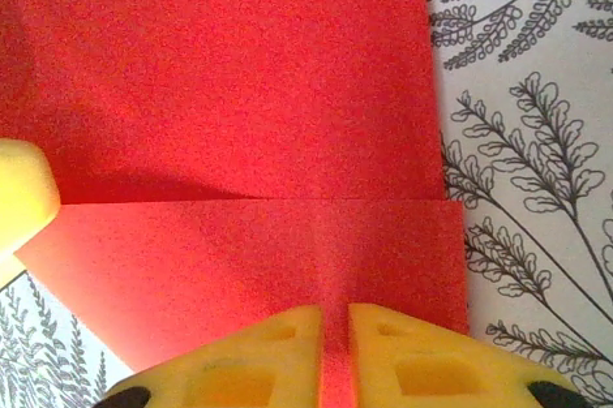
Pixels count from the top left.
Prompt: The distance from the gripper fingertips to the sheet at <196, 18> is what?
1. 1.2 cm
2. 3.8 cm
3. 2.1 cm
4. 7.0 cm
Response: 4

